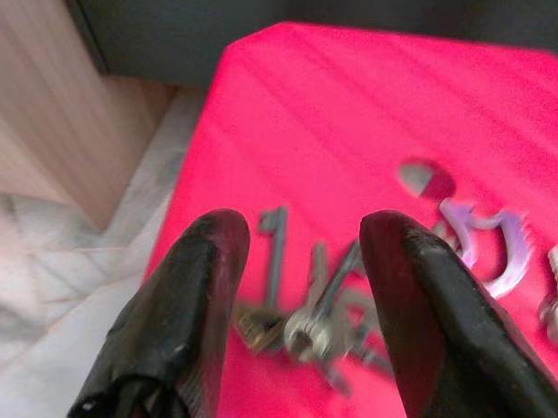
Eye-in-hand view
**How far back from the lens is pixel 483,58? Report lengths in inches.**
9.7in.

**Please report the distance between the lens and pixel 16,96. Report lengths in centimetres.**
42.1cm.

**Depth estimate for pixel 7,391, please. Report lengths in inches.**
21.1in.

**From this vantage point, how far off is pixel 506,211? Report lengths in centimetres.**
18.0cm.

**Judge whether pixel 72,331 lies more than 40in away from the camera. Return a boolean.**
False

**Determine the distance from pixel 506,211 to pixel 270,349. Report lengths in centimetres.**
13.3cm.

